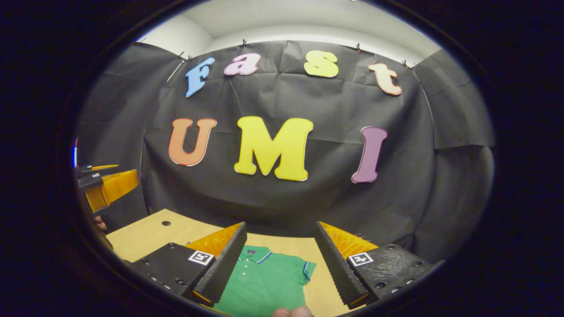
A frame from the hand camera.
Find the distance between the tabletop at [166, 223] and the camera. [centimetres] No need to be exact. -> 53
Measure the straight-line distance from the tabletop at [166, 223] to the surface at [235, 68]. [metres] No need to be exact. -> 1.05
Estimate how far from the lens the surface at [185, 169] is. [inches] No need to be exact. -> 25
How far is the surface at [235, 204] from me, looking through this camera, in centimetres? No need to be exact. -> 64
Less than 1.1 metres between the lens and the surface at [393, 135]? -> yes
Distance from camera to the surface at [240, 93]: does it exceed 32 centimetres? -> yes
